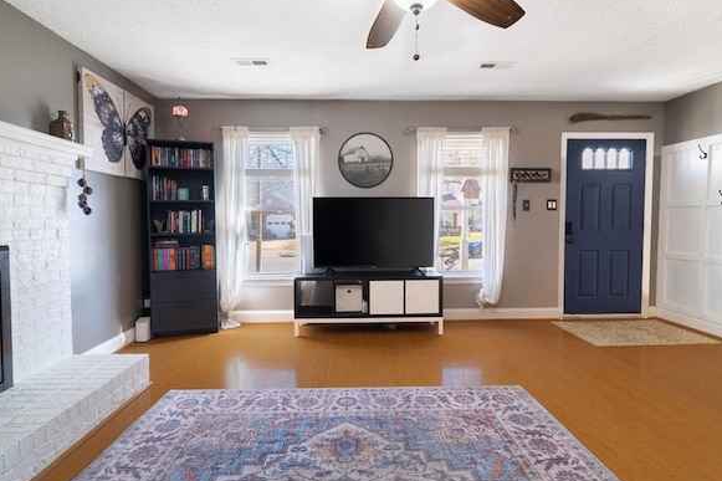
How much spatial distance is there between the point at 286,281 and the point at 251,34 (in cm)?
250

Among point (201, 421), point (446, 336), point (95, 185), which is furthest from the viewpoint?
point (446, 336)

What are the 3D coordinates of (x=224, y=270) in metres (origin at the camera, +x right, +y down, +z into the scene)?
(-1.49, 0.32, 4.23)

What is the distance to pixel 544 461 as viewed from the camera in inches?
72.6

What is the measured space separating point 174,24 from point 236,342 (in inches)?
105

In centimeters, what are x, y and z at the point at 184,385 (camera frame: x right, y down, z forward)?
(-124, 103, 275)

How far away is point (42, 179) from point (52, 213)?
245mm

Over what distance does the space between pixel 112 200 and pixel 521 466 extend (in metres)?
3.71

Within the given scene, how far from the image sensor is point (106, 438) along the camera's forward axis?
2.12 m

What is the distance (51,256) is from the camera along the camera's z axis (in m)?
2.67

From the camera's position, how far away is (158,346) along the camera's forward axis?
3616 millimetres

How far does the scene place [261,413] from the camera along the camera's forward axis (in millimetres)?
2333

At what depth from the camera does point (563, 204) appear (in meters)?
4.37

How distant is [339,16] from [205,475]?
2710 millimetres

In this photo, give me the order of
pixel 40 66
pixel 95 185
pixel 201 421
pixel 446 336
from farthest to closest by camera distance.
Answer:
pixel 446 336
pixel 95 185
pixel 40 66
pixel 201 421

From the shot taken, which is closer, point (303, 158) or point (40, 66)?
point (40, 66)

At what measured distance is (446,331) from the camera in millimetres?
4004

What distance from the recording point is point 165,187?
387 cm

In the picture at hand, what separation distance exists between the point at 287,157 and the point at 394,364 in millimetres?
2534

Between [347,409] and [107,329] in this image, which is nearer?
[347,409]

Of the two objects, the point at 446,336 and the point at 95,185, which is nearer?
the point at 95,185

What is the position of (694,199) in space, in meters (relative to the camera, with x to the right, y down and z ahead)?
(3.53, -0.43, 3.97)

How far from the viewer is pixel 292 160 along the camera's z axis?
430 cm
